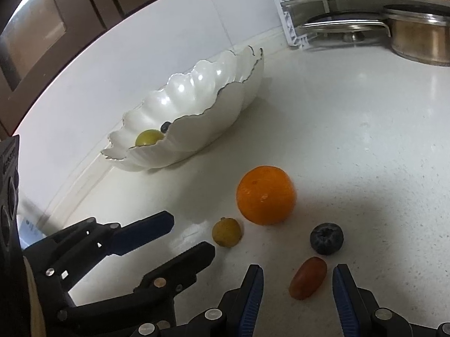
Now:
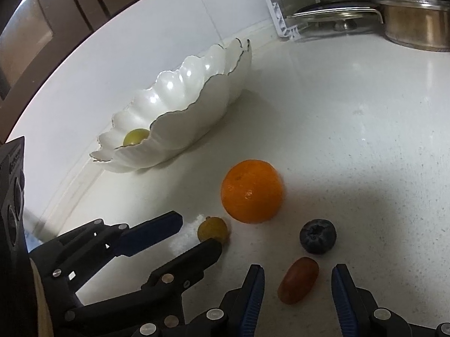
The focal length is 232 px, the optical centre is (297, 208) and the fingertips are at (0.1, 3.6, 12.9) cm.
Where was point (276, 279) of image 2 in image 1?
[287, 277]
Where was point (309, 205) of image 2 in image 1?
[319, 209]
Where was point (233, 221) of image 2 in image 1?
[247, 222]
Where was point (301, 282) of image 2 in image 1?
[310, 280]
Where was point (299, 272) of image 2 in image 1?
[309, 271]
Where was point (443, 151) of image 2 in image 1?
[443, 163]
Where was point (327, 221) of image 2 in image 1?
[336, 225]
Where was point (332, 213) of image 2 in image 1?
[340, 218]
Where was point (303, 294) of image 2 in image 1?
[311, 291]
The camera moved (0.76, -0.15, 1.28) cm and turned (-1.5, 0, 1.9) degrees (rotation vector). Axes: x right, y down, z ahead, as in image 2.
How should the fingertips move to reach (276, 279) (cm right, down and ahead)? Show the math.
Same point in image 1: (287, 277)
Lens distortion: small
Without the rotation = (287, 277) rotated by (1.5, 0, -1.9) degrees = (289, 271)
Shift in x = 289 - 276 = 13 px
Pixels from centre = 289 - 297 = -8 px
Depth = (focal length × move right - pixels from centre × move ahead) / shift = (232 × 0.76 - (-8) × 1.28) / 13 = (176.32 - (-10.24)) / 13 = 186.56 / 13 = 14.4 cm
Right of the camera ≈ -1.3 cm
Down from the camera ≈ 4.6 cm
Offset = (right, down, depth) - fingertips = (-1.3, 4.6, 14.4) - (0.1, 3.6, 12.9) = (-1.4, 1.0, 1.5) cm
Between the fingers? maybe
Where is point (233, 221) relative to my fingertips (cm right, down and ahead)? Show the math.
Same point in image 1: (247, 222)
Lens distortion: too large to triangulate
Depth ≈ 17.6 cm
Right of the camera = (x - centre x) × depth / focal length = (233 - 297) × 17.6 / 232 = -4.9 cm
Down from the camera = (y - centre y) × depth / focal length = (221 - 208) × 17.6 / 232 = 1.0 cm
Offset = (right, down, depth) - fingertips = (-4.9, 1.0, 17.6) - (0.1, 3.6, 12.9) = (-5.0, -2.6, 4.7) cm
Between the fingers? no
